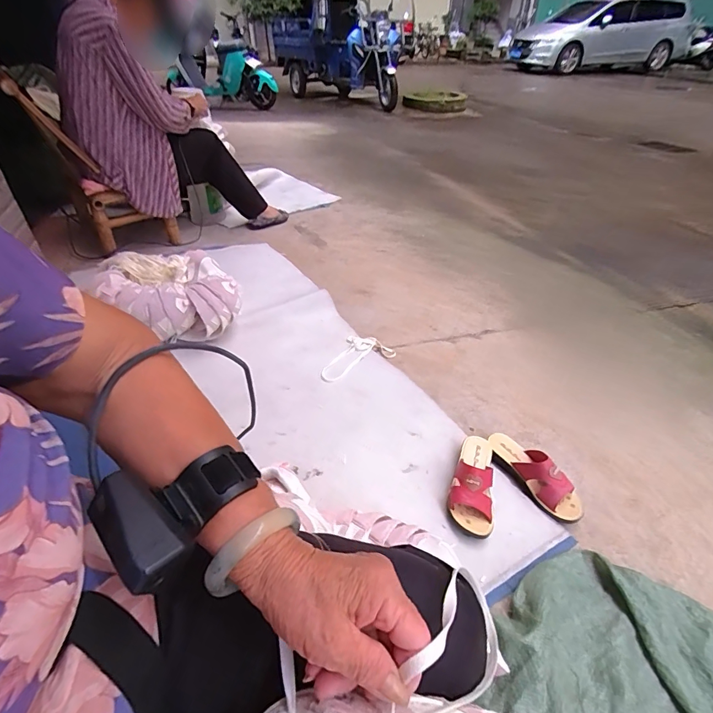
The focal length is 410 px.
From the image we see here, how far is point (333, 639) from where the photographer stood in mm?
222

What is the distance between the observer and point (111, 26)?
1.209 metres

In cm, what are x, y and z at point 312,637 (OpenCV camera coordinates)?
(-2.3, 15.0, 22.1)

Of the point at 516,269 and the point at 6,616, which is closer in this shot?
the point at 6,616

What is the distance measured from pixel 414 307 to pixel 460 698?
1245 mm

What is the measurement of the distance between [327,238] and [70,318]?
5.462 feet

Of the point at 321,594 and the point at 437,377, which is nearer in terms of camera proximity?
the point at 321,594

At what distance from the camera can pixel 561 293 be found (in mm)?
1603

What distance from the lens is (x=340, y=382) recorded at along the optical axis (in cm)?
111.9

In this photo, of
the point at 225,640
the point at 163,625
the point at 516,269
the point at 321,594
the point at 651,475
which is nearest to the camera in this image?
the point at 321,594

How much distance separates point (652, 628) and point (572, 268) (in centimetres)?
150.6

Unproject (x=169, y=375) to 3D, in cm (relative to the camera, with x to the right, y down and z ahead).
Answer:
(-13.2, 1.3, 29.3)

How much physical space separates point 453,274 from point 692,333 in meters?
0.851

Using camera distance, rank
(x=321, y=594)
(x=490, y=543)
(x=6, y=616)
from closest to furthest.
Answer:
1. (x=6, y=616)
2. (x=321, y=594)
3. (x=490, y=543)

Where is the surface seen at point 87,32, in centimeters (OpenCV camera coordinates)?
(-79.6, -95.7, 122.6)

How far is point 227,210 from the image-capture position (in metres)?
1.920

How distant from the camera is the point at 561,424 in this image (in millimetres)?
1047

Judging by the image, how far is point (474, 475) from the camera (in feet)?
2.671

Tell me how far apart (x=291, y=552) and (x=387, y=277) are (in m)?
1.443

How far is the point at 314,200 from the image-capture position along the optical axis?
221.1 centimetres

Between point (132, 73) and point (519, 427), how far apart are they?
155.0 cm

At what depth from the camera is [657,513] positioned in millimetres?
855
